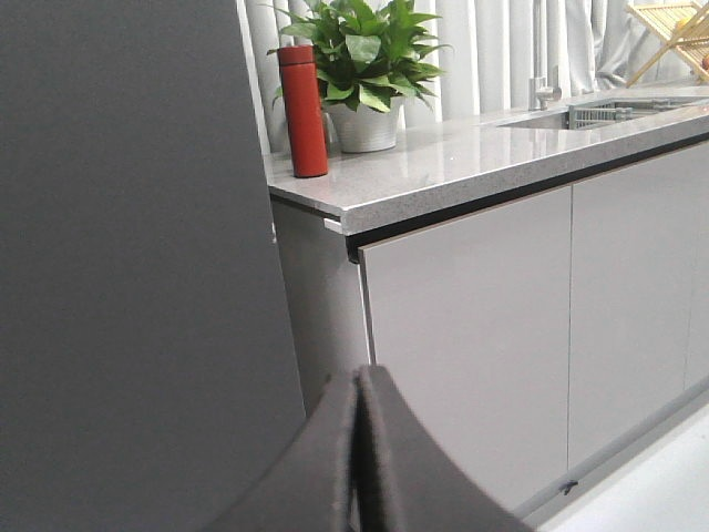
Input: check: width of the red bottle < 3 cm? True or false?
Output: False.
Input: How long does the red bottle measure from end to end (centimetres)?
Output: Approx. 23.2 cm.
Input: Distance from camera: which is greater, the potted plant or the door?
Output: The potted plant.
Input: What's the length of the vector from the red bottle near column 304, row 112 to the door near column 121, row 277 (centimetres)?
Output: Approx. 53.4 cm.
